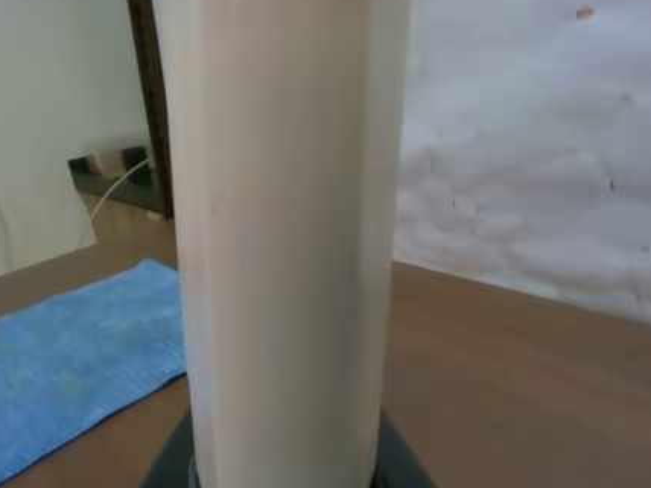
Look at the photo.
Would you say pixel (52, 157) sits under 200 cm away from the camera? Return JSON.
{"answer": true}
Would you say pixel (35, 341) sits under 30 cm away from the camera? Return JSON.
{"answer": false}
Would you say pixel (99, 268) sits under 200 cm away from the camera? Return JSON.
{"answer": true}
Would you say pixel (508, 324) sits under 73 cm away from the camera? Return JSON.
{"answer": true}
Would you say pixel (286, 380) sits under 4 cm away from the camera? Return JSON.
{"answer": false}
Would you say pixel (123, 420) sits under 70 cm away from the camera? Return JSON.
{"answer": true}
